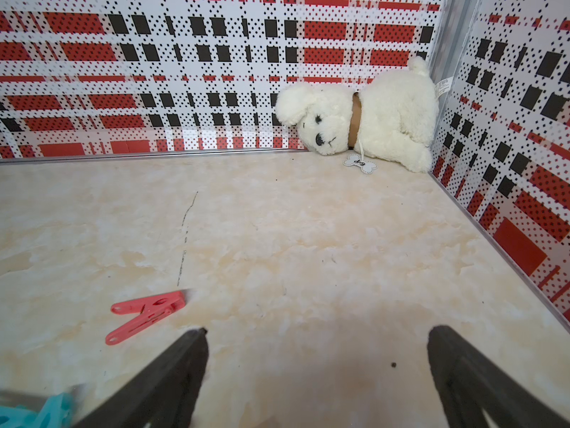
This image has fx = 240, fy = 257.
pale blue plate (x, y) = Not in frame
